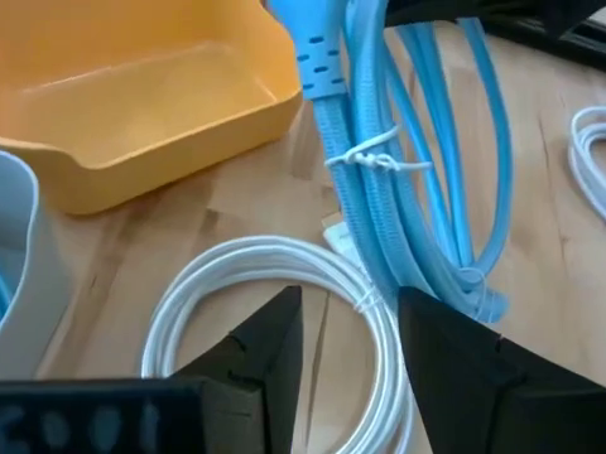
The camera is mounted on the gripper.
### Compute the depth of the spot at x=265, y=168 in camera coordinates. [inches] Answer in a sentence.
The camera's distance to the spot at x=265, y=168 comes out to 11.8 inches.

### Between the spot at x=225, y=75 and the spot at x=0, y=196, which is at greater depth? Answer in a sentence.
Out of the spot at x=225, y=75 and the spot at x=0, y=196, the one further from the camera is the spot at x=225, y=75.

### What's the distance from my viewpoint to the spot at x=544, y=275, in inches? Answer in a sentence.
The distance between the lens and the spot at x=544, y=275 is 11.8 inches.

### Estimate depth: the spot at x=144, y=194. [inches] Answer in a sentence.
From where the picture was taken, the spot at x=144, y=194 is about 10.5 inches away.

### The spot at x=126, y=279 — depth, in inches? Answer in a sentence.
The camera sees the spot at x=126, y=279 at a depth of 9.2 inches.

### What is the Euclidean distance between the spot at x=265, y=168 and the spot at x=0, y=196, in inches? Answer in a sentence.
Between the spot at x=265, y=168 and the spot at x=0, y=196, the distance is 6.3 inches.

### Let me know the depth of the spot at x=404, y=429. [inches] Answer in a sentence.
Along the camera's viewing axis, the spot at x=404, y=429 is 8.5 inches out.

